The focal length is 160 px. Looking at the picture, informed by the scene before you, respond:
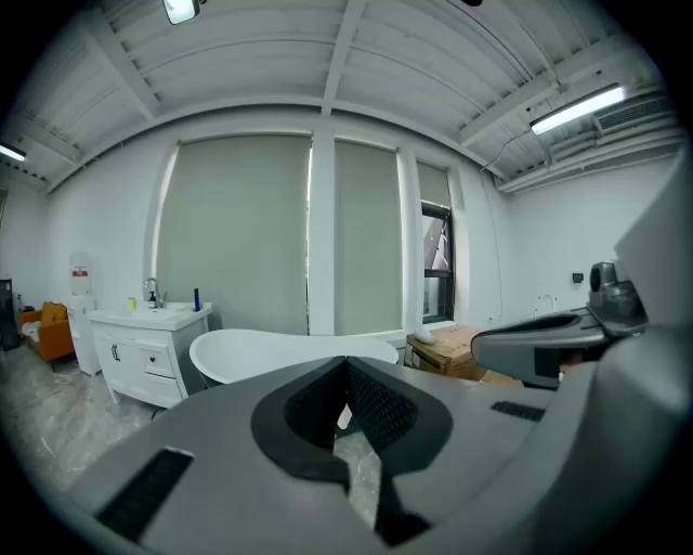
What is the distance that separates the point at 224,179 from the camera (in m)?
1.228

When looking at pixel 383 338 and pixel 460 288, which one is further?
pixel 460 288

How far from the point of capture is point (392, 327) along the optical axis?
170.7cm

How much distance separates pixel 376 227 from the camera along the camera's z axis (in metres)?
1.635

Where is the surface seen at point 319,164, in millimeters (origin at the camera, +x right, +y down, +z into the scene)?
(-247, -1064, 1344)

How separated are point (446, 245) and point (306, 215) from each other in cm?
187.0

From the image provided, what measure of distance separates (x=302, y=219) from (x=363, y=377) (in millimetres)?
1540

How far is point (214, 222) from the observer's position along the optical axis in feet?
4.026

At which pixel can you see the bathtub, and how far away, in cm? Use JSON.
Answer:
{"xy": [283, 352], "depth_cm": 118.6}

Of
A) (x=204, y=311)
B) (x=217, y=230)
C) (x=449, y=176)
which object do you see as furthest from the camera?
(x=449, y=176)

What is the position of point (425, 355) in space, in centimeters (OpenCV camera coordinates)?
(55.7, 55.0, 103.3)

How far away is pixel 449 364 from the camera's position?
84.1cm

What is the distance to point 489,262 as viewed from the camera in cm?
189.7

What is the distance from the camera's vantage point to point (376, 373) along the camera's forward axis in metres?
0.082

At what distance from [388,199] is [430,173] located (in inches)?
34.81

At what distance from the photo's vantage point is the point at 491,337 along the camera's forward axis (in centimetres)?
11.1

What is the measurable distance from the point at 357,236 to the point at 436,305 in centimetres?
151.6

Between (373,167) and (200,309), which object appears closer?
(200,309)
